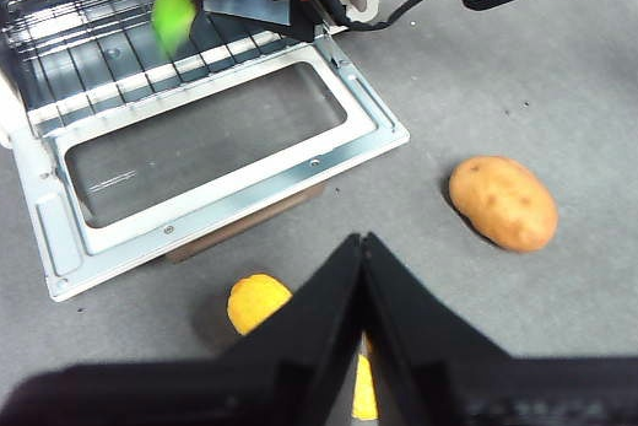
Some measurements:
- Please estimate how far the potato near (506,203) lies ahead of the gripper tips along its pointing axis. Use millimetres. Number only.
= 283
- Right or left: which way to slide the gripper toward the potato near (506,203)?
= right
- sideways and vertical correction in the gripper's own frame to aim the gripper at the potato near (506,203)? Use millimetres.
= 111 right, 127 down
